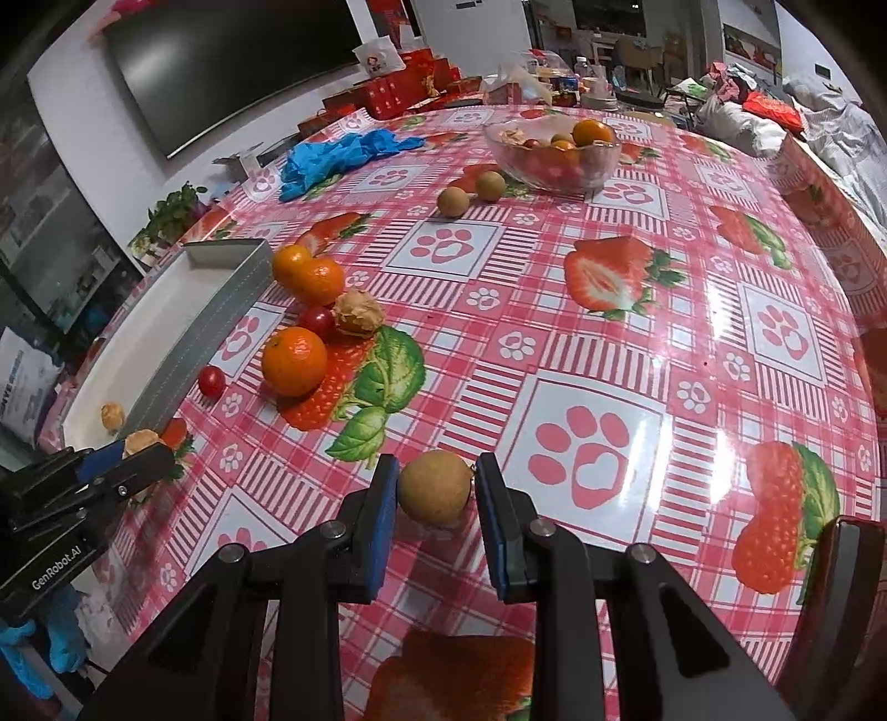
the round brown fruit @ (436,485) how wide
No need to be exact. ~24 millimeters
